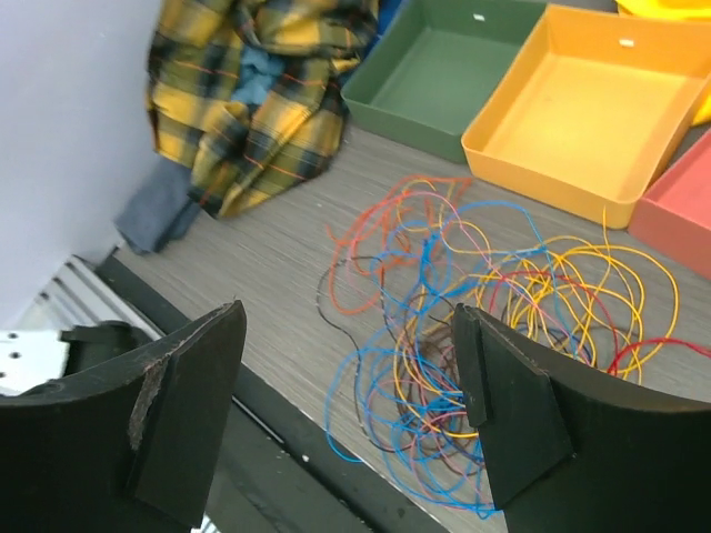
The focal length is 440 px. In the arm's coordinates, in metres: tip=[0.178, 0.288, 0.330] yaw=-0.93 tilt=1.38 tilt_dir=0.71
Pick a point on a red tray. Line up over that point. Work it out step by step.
Red tray: at (672, 215)
Where the gripper would land: (471, 430)
Offset right in the picture ~ 0.192 m
Offset up in the picture ~ 0.152 m
Picture right, in the arm's axes = (cos(yaw), sin(yaw)) = (cos(-0.93), sin(-0.93)) = (0.598, -0.802)
Picture up, in the arm's axes = (-sin(yaw), cos(yaw)) = (0.802, 0.598)
Move = offset right * picture right + offset up * picture up = 0.192 * (0.598, -0.802) + 0.152 * (0.802, 0.598) = (0.237, -0.063) m
Target = tip + move = (0.178, 0.288) + (0.237, -0.063) = (0.415, 0.225) m
Distance to move = sqrt(0.237**2 + (-0.063)**2) = 0.245 m
Lined up before moving (within 0.02 m)? 0.245 >= 0.02, so no
